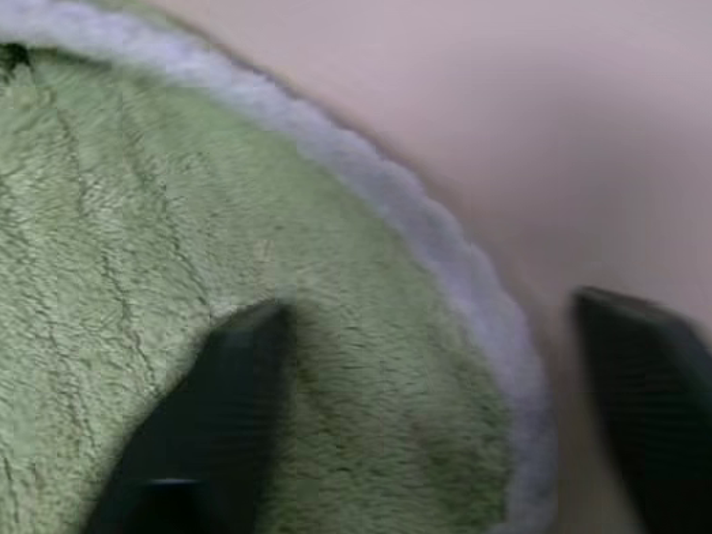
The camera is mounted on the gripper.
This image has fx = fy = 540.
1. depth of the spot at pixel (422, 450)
8.8 cm
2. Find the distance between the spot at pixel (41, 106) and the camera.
10.5 cm
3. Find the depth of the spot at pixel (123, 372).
9.3 cm
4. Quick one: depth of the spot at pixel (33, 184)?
10.2 cm
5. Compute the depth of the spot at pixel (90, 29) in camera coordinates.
10.6 cm
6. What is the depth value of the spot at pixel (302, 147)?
10.5 cm
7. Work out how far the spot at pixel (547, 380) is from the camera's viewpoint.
8.7 cm
